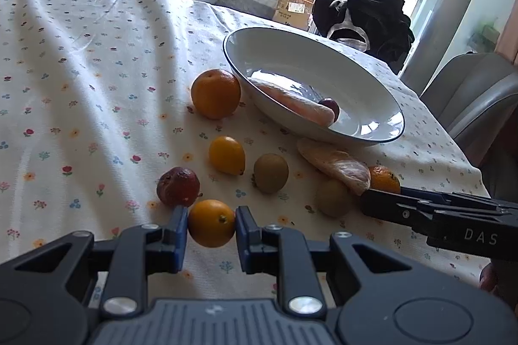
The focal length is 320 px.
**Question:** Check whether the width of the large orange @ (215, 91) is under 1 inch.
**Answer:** no

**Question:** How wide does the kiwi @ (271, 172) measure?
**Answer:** 1.0 inches

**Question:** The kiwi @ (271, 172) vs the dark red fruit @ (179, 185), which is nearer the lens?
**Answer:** the dark red fruit

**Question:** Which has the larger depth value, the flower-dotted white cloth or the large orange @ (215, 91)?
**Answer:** the large orange

